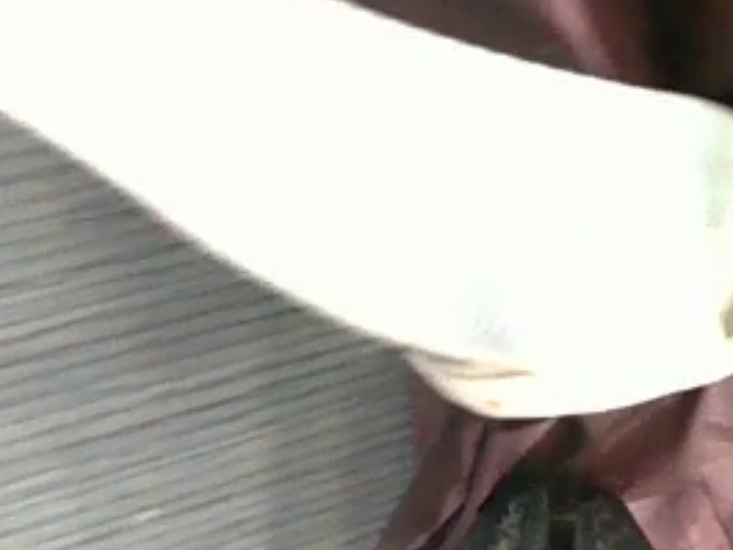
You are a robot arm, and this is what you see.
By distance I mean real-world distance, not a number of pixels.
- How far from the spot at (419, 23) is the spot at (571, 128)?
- They're about 2.2 cm apart.
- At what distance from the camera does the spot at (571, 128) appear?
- 13.3 cm or so.
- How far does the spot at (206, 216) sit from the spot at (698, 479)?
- Just about 7.3 cm.
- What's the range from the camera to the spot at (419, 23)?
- It's about 14.2 cm away.
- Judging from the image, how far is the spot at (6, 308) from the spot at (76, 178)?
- 1.7 cm or so.
